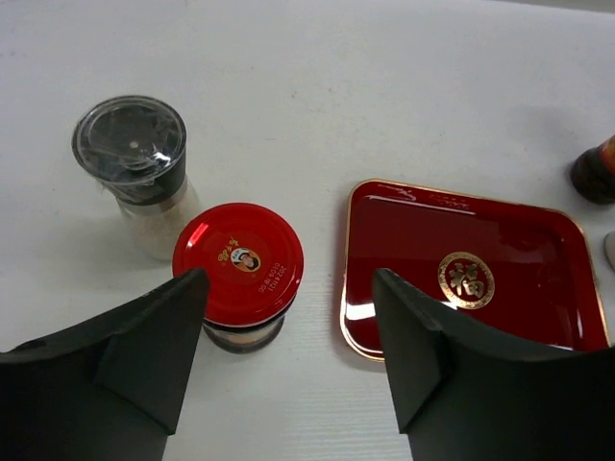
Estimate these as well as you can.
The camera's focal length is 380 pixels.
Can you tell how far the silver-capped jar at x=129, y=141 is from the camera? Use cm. The camera is 20.8 cm from the silver-capped jar at x=129, y=141.
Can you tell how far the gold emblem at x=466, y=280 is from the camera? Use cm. The camera is 34.7 cm from the gold emblem at x=466, y=280.
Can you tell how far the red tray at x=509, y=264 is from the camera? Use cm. The camera is 36.0 cm from the red tray at x=509, y=264.
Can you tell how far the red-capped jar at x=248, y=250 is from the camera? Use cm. The camera is 18.9 cm from the red-capped jar at x=248, y=250.
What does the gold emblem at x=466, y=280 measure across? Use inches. roughly 2.2 in
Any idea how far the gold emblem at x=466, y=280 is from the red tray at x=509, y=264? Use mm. Estimated: 52 mm.
